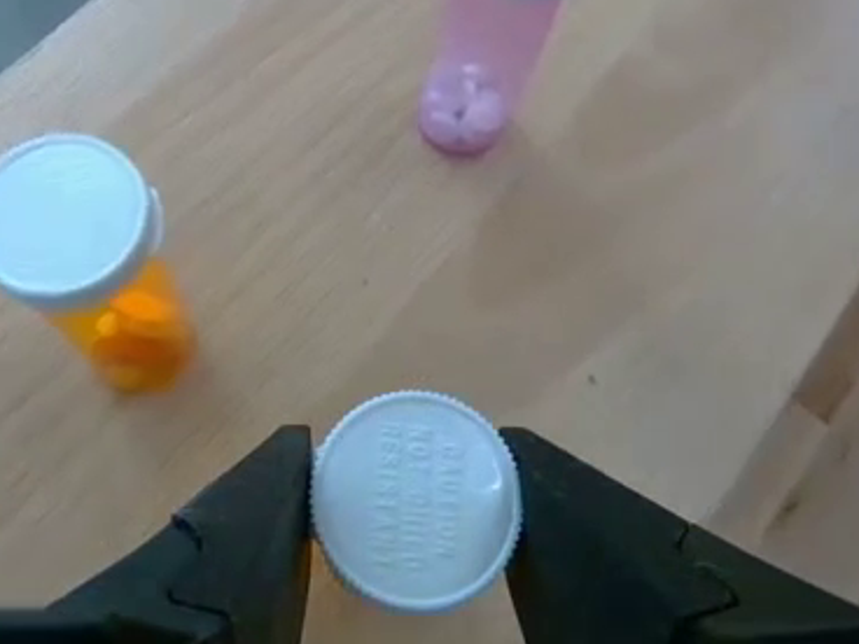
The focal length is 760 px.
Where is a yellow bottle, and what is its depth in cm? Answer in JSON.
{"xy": [66, 206], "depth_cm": 10.9}
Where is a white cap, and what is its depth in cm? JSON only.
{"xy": [414, 470], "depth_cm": 9.4}
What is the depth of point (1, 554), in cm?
15.1
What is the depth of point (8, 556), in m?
0.15
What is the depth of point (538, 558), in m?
0.09
